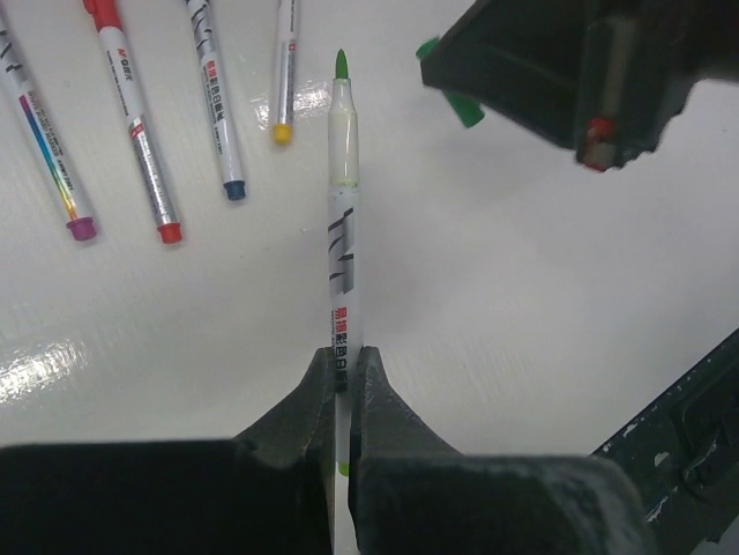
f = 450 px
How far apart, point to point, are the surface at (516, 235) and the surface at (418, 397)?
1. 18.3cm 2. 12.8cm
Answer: 2
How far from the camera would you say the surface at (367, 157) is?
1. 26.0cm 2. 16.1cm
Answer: 1
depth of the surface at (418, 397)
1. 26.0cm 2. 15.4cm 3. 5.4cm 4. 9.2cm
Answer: 1
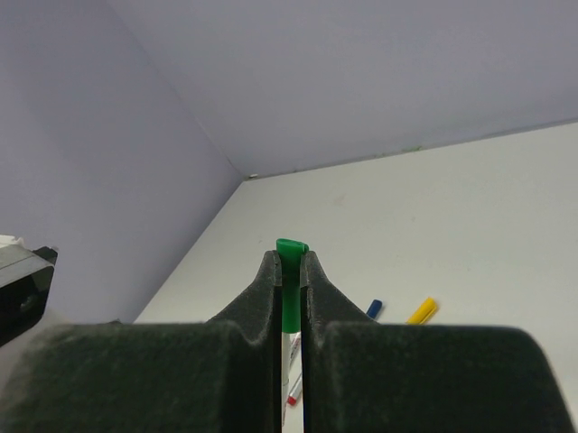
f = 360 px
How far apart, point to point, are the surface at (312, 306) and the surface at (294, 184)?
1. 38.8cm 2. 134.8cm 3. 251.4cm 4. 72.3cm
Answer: 4
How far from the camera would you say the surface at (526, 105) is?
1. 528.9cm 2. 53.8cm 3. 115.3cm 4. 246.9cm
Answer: 2
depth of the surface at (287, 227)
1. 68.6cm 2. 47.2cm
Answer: 1
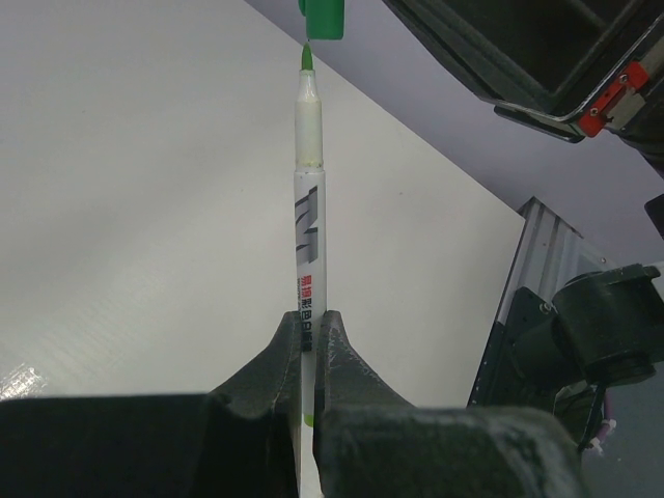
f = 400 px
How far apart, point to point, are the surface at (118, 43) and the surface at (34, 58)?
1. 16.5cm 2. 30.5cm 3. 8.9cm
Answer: 3
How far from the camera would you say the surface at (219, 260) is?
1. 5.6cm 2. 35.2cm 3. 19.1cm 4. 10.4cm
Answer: 2
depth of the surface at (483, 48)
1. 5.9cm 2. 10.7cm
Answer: 2
